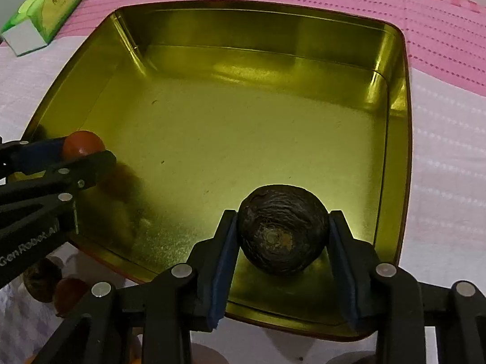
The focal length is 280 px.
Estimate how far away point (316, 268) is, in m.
0.14
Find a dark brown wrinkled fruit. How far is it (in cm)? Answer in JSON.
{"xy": [282, 224], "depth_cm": 10.2}
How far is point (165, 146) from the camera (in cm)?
17.7
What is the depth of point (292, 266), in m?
0.10
